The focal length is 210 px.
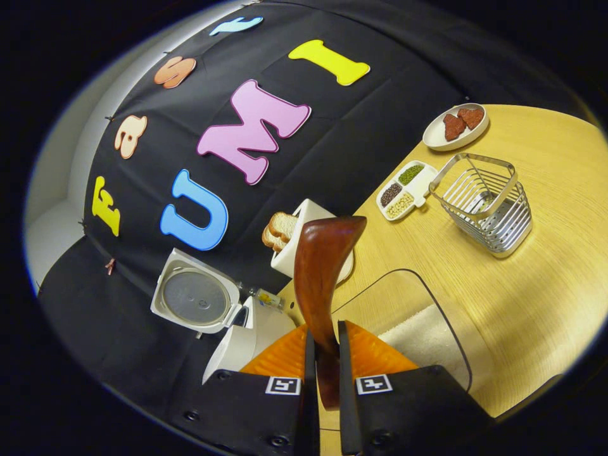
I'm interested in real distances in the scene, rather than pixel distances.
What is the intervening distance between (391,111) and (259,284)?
0.964 m

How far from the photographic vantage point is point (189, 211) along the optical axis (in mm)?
743

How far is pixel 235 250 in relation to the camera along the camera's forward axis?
2.664 ft

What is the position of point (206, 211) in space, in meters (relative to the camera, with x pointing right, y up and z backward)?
(-0.395, 0.074, -0.742)

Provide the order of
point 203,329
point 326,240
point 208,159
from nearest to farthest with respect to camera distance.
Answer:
point 326,240 → point 203,329 → point 208,159

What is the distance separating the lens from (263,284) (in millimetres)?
890

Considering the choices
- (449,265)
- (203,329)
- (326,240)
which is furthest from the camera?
(203,329)

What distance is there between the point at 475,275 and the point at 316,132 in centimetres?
61.8

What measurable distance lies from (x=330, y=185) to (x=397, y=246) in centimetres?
38.7

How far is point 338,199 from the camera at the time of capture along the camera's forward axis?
0.688 m

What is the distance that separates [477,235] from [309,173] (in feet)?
1.851

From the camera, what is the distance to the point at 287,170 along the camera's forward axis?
2.155 feet

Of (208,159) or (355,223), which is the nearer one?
(355,223)

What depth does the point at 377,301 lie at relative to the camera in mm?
306

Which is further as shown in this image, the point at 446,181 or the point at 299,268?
the point at 446,181

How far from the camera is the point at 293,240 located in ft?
1.305

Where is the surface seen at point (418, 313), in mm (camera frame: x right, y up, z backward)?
(148, -130, -213)

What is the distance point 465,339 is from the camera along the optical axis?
0.425 ft

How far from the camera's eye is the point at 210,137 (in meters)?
0.612

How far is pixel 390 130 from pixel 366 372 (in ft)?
2.336

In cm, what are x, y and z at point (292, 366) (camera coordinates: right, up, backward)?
(-0.8, -7.8, -7.8)

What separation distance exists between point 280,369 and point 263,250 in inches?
29.57

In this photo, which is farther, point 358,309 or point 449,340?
point 358,309
